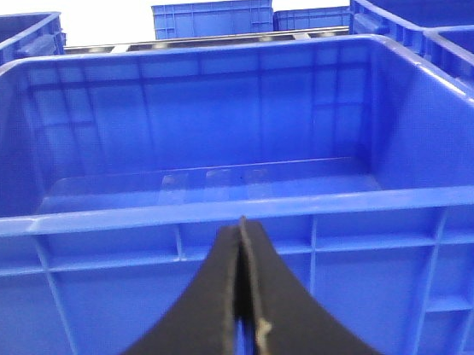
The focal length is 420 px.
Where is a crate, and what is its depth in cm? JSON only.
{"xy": [245, 15], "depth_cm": 140.6}
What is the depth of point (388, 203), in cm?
20.3
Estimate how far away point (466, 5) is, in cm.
76.9
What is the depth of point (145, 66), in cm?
47.7
